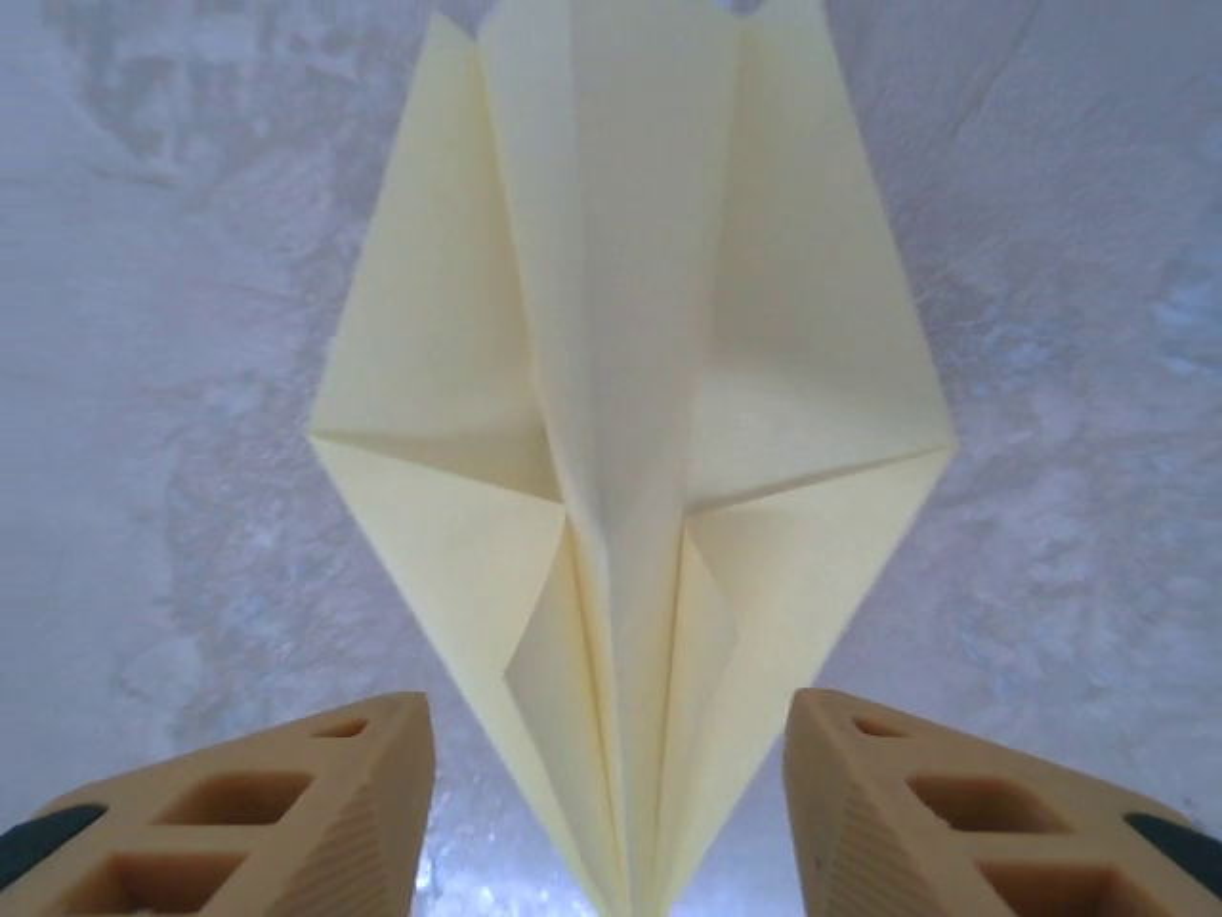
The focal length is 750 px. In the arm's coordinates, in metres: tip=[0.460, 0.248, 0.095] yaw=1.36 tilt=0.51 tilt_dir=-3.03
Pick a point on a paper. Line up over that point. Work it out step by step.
Paper: at (707, 411)
Spot straight below the gripper: (653, 647)
Gap right in the image ≈ 0.008 m
Gap up in the image ≈ 0.044 m
Image right, in the arm's axes = (cos(yaw), sin(yaw)) = (cos(1.36), sin(1.36)) = (0.209, 0.978)
Image up, in the arm's axes = (-sin(yaw), cos(yaw)) = (-0.978, 0.209)
Move = gap right · image right + gap up · image up = 0.008 · (0.209, 0.978) + 0.044 · (-0.978, 0.209) = (-0.041, 0.017) m
Target = tip + move = (0.460, 0.248) + (-0.041, 0.017) = (0.419, 0.265) m
Distance to move = √((-0.041)² + 0.017²) = 0.044 m
Lined up before the move (within 0.02 m)? 0.044 ≥ 0.02, so no
